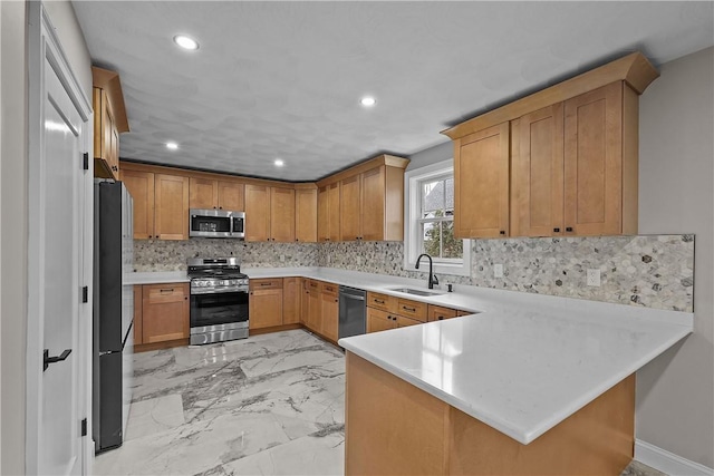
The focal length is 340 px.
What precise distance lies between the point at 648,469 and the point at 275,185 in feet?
17.0

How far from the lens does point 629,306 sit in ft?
7.13

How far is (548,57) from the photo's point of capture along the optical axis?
1970mm

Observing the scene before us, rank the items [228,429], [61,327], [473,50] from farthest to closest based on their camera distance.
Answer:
[228,429]
[473,50]
[61,327]

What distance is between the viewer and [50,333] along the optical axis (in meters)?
1.37

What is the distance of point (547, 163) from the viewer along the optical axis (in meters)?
2.36

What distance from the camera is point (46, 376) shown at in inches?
49.9

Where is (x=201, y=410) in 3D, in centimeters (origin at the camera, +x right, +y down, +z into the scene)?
(-124, 138, 269)

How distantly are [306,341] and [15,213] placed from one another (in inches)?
158

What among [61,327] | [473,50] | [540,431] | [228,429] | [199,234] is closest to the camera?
[540,431]

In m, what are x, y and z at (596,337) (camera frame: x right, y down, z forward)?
(1.26, 0.52, 1.77)

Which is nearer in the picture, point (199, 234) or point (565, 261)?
point (565, 261)

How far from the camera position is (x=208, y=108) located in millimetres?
2732

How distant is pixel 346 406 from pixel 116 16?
7.18ft

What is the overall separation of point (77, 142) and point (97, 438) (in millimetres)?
1834

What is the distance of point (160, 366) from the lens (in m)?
3.71

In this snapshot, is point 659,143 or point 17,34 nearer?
point 17,34

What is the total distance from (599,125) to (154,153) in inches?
173

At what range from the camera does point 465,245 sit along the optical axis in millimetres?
3365

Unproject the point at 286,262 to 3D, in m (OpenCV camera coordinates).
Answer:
(-1.26, 0.44, 6.00)

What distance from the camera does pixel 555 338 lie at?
1.73 m

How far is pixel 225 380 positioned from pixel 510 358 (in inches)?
112
